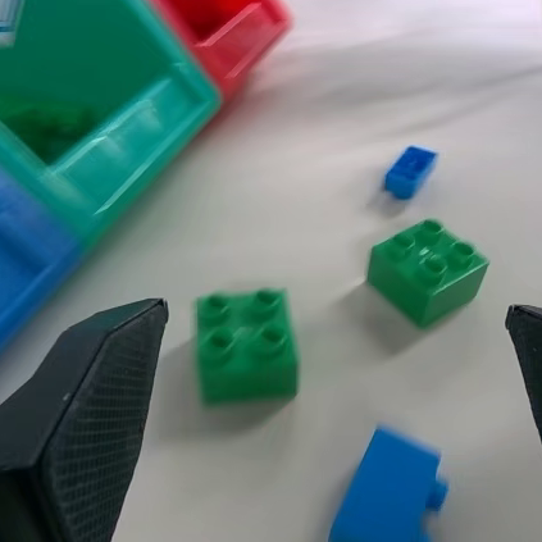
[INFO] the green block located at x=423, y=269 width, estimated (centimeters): 3.8
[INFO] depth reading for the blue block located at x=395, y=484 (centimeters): 13.4
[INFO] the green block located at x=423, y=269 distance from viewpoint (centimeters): 18.6
